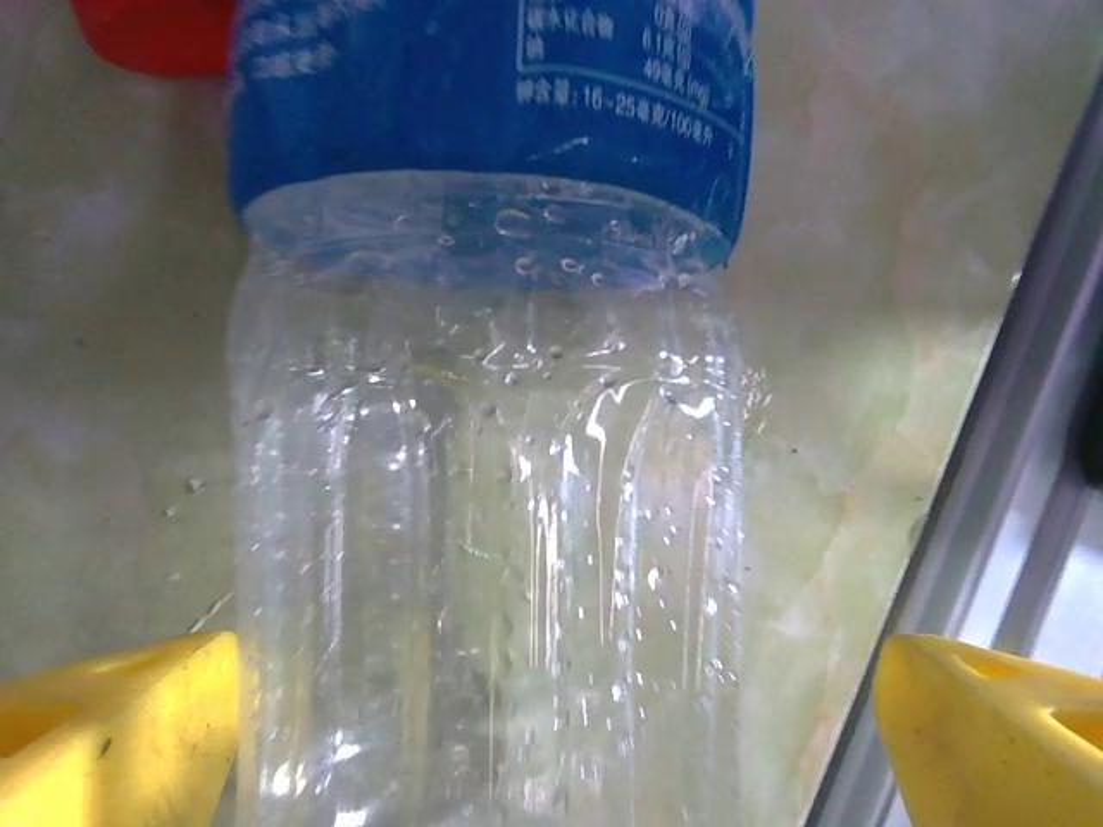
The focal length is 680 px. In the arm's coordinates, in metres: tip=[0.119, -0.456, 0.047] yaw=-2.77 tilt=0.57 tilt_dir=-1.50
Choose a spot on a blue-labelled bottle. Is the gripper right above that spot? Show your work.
Blue-labelled bottle: at (492, 517)
Spot straight below the gripper: (537, 590)
Error right in the image ~ -0.008 m
Error up in the image ~ 0.013 m
Image right, in the arm's axes = (cos(yaw), sin(yaw)) = (cos(-2.77), sin(-2.77)) = (-0.932, -0.363)
Image up, in the arm's axes = (-sin(yaw), cos(yaw)) = (0.363, -0.932)
Move = error right * image right + error up * image up = -0.008 * (-0.932, -0.363) + 0.013 * (0.363, -0.932) = (0.012, -0.009) m
Goal = tip + move = (0.119, -0.456) + (0.012, -0.009) = (0.131, -0.465) m
Distance to move = sqrt(0.012**2 + (-0.009)**2) = 0.015 m
Lined up (within 0.02 m)? 0.015 < 0.02, so yes
